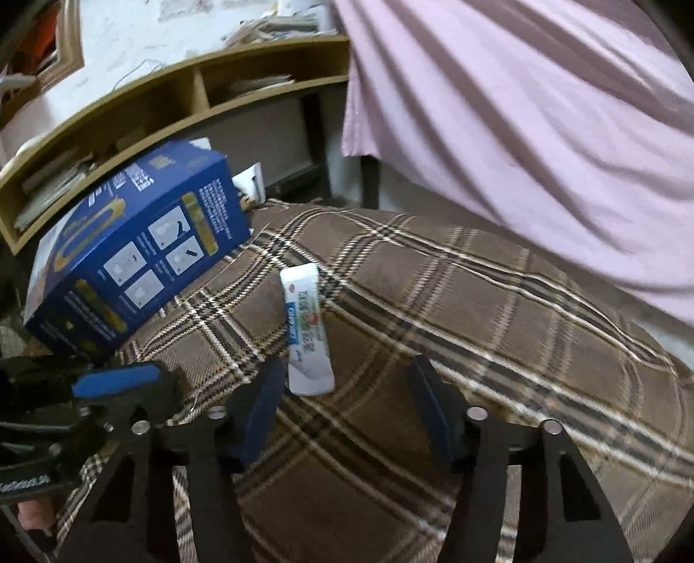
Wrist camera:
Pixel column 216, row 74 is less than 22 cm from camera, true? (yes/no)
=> No.
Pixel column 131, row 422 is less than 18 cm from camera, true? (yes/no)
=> Yes.
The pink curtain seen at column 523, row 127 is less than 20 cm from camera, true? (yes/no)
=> No.
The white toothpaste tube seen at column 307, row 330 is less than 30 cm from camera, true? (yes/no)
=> Yes.
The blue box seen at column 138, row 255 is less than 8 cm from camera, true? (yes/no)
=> No.
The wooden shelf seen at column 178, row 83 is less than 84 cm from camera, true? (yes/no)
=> Yes.
